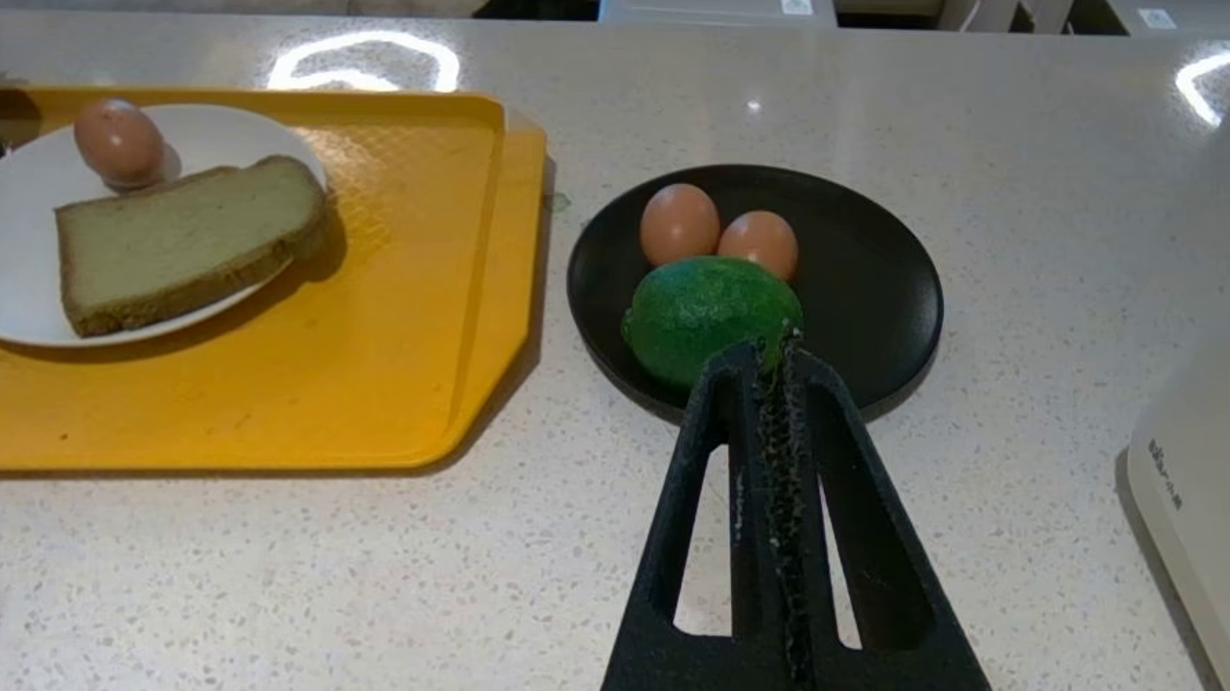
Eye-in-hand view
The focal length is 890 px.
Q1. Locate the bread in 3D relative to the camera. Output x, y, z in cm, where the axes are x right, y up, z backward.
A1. (-27.4, 9.2, -46.4)

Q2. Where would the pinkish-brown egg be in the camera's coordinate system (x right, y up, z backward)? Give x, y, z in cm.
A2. (-31.7, 15.5, -48.9)

